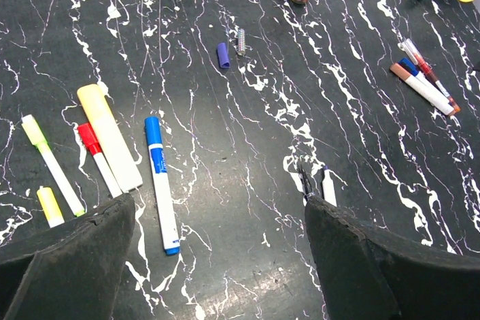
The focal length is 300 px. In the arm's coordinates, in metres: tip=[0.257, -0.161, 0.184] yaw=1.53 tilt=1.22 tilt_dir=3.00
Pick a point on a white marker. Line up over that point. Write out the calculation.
White marker: at (170, 234)
Spot straight below the gripper: (178, 232)
Gap right in the picture ~ -0.009 m
Gap up in the picture ~ -0.002 m
Picture right, in the arm's axes = (cos(yaw), sin(yaw)) = (cos(1.53), sin(1.53)) = (0.041, 0.999)
Picture up, in the arm's axes = (-sin(yaw), cos(yaw)) = (-0.999, 0.041)
Move = gap right * picture right + gap up * picture up = -0.009 * (0.041, 0.999) + (-0.002) * (-0.999, 0.041) = (0.002, -0.009) m
Target = tip + move = (0.257, -0.161) + (0.002, -0.009) = (0.259, -0.170) m
Length of the move = sqrt(0.002**2 + (-0.009)**2) = 0.009 m
Already lined up (within 0.02 m)? 0.009 < 0.02, so yes
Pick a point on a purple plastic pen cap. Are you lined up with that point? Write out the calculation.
Purple plastic pen cap: at (221, 48)
Spot straight below the gripper: (178, 232)
Gap right in the picture ~ 0.042 m
Gap up in the picture ~ 0.230 m
Picture right, in the arm's axes = (cos(yaw), sin(yaw)) = (cos(1.53), sin(1.53)) = (0.041, 0.999)
Picture up, in the arm's axes = (-sin(yaw), cos(yaw)) = (-0.999, 0.041)
Move = gap right * picture right + gap up * picture up = 0.042 * (0.041, 0.999) + 0.230 * (-0.999, 0.041) = (-0.228, 0.051) m
Target = tip + move = (0.257, -0.161) + (-0.228, 0.051) = (0.029, -0.110) m
Length of the move = sqrt((-0.228)**2 + 0.051**2) = 0.234 m
Lined up (within 0.02 m)? 0.234 >= 0.02, so no
